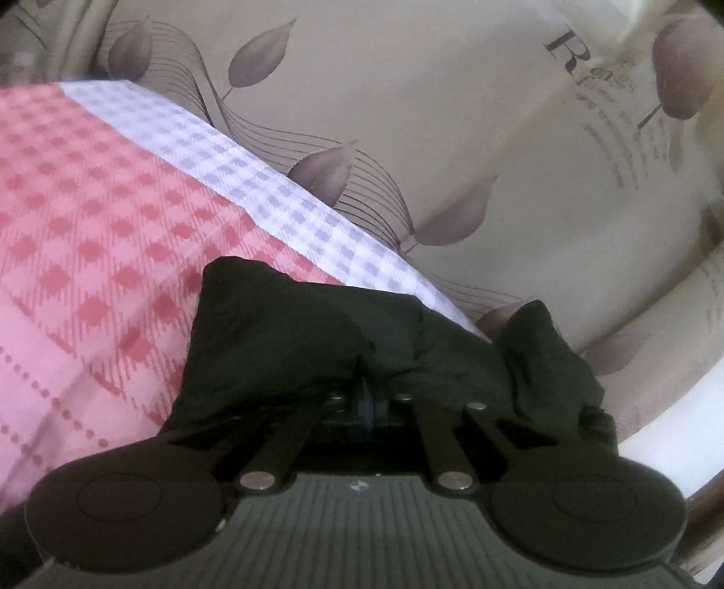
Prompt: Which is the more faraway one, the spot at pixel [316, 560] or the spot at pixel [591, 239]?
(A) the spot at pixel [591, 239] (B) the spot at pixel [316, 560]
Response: (A) the spot at pixel [591, 239]

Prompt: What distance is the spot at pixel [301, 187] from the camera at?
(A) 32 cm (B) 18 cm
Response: (A) 32 cm

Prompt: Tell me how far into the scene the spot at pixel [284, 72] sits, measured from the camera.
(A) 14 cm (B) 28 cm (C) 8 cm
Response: (B) 28 cm

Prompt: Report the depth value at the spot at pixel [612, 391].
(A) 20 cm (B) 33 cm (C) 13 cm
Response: (B) 33 cm

